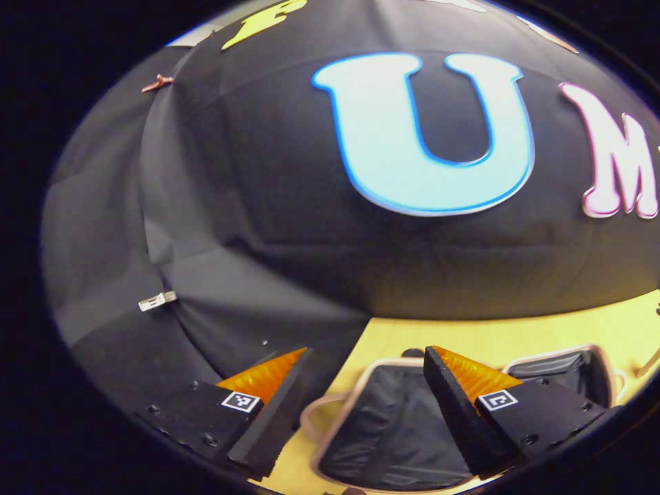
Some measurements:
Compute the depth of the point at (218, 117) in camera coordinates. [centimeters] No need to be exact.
about 32 centimeters
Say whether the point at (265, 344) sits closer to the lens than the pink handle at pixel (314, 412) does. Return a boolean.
false
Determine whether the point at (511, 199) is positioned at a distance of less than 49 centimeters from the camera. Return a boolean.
true
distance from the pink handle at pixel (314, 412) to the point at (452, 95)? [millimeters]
about 583 millimeters
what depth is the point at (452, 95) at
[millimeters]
about 181 millimeters
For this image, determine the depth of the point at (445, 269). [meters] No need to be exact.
about 0.32 meters
